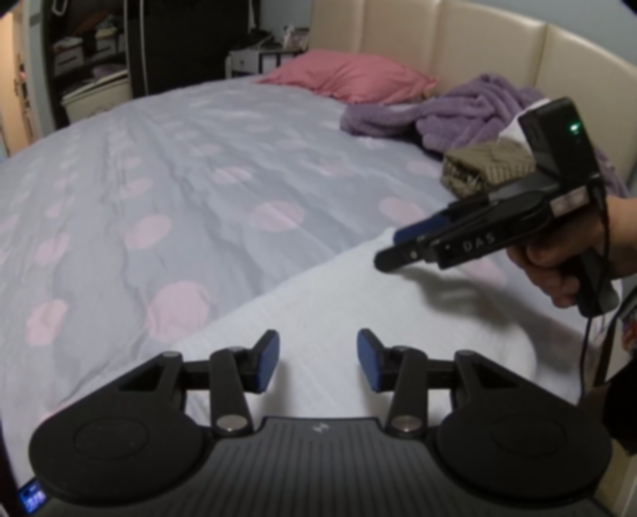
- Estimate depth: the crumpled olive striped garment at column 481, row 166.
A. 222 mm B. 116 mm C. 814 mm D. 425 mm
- D. 425 mm
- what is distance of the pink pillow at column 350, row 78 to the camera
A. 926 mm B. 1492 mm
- A. 926 mm
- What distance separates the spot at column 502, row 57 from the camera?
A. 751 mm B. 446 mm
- A. 751 mm
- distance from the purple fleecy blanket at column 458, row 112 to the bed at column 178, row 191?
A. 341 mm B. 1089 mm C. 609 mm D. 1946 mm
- C. 609 mm
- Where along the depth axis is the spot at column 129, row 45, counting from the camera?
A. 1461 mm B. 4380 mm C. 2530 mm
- A. 1461 mm
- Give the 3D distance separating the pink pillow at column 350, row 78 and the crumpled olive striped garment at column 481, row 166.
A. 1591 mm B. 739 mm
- B. 739 mm
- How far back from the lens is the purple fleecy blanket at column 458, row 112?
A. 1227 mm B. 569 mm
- B. 569 mm
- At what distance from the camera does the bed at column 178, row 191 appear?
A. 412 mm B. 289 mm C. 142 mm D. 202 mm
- A. 412 mm
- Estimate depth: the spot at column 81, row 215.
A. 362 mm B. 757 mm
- A. 362 mm
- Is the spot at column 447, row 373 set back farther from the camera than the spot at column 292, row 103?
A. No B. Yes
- A. No
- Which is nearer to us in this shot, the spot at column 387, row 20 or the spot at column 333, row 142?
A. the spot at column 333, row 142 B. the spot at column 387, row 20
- A. the spot at column 333, row 142
